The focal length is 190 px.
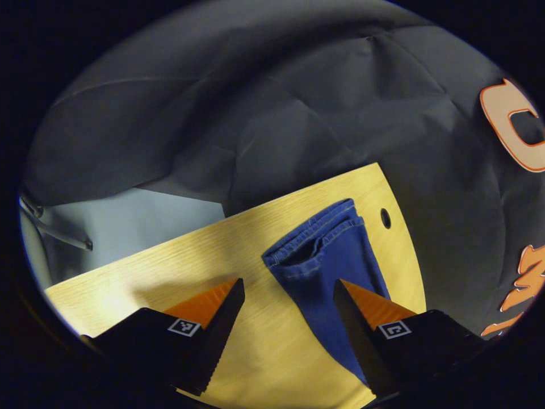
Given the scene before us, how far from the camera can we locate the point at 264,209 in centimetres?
21.0

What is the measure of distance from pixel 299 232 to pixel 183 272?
142 millimetres

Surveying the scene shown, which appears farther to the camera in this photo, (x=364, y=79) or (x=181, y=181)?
(x=181, y=181)

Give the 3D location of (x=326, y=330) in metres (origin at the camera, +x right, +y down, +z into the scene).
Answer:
(0.065, 0.186, 0.173)

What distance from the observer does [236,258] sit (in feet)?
0.567

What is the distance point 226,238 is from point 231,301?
7.5cm

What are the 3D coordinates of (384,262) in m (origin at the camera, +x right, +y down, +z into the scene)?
(0.232, 0.140, 0.310)

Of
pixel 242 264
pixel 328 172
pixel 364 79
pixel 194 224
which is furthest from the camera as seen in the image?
pixel 194 224

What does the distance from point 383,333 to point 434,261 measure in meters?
0.576

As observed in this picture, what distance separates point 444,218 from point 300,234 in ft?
1.519

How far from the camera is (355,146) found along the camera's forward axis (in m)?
0.457

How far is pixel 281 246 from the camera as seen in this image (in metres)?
0.200

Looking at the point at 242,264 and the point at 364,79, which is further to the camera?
the point at 364,79

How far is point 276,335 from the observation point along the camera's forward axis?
155 millimetres

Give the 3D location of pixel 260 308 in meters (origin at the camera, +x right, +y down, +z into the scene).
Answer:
(-0.016, 0.124, 0.162)

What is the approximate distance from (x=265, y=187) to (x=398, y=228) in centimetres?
47.2

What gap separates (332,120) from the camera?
16.99 inches

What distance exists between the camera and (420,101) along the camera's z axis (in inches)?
10.48

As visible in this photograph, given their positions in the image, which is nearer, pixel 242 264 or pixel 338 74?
pixel 242 264

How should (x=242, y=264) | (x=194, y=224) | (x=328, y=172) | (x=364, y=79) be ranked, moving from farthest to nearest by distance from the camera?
(x=194, y=224)
(x=328, y=172)
(x=364, y=79)
(x=242, y=264)

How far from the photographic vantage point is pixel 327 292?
0.633 ft

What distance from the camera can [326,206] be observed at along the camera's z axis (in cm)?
26.8

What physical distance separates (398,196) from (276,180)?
411 millimetres
